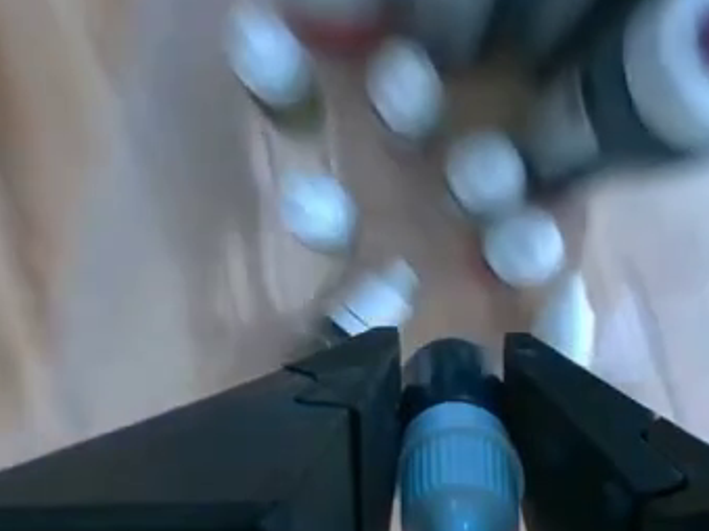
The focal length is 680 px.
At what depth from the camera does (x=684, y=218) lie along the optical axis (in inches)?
7.93

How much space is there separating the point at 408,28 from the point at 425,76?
0.045ft

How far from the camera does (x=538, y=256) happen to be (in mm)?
173

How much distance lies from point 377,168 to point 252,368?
2.77 inches

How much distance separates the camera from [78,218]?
0.207 m

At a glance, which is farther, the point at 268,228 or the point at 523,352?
the point at 268,228

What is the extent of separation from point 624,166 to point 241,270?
4.48 inches

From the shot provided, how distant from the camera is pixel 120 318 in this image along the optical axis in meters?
0.205

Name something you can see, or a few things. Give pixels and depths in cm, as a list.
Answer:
- small white-capped bottles (484,174): 16.2 cm
- tiny blue-capped food-coloring bottle (456,471): 7.8 cm

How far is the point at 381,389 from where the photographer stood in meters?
0.083

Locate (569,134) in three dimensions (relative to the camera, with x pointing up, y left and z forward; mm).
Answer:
(28, -46, 142)

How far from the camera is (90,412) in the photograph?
203 millimetres

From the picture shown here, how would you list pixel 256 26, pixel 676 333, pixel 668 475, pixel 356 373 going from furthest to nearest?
pixel 676 333 → pixel 256 26 → pixel 356 373 → pixel 668 475

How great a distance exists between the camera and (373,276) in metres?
0.203

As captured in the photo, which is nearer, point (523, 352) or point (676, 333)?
point (523, 352)

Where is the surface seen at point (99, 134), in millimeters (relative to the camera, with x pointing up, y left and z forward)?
(40, 77, 208)

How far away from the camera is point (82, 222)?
0.207 meters

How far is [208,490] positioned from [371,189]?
6.45 inches
